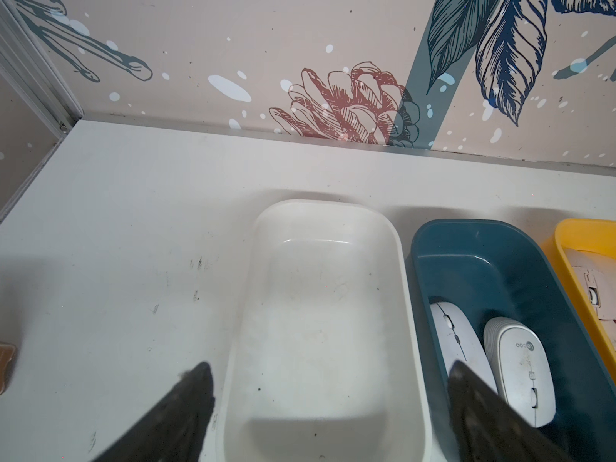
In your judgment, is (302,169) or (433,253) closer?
(433,253)

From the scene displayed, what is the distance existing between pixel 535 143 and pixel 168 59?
0.653m

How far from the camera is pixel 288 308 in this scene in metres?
0.300

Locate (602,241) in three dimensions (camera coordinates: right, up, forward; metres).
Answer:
(0.408, -0.014, 0.326)

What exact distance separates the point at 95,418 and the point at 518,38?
2.105ft

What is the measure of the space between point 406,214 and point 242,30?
33.4cm

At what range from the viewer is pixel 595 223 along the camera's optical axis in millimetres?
312

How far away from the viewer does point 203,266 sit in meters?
0.324

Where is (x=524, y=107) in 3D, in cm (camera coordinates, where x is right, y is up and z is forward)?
(37.4, 20.0, 41.4)

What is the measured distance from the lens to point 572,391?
0.244m

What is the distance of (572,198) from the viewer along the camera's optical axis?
1.374 feet

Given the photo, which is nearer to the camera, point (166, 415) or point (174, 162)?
point (166, 415)

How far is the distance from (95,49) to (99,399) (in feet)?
1.388

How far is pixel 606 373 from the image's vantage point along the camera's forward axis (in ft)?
0.722

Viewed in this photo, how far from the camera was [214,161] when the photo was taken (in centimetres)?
40.8

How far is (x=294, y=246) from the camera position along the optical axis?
1.105 ft

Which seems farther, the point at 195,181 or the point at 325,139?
the point at 325,139

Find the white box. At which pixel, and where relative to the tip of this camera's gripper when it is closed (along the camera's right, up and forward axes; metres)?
(320, 205), offset (0.008, 0.077, 0.207)
